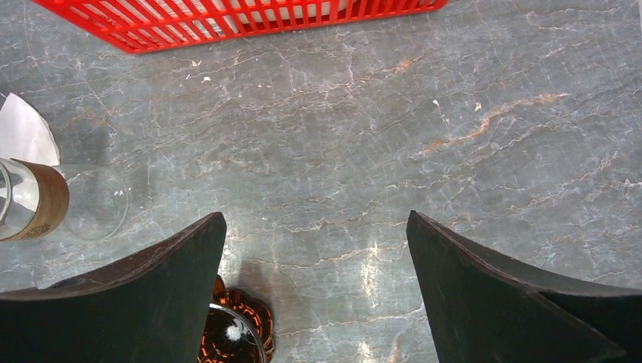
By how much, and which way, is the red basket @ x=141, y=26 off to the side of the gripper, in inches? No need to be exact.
left: 7 inches
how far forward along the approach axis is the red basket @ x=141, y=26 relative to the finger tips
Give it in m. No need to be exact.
roughly 0.25 meters
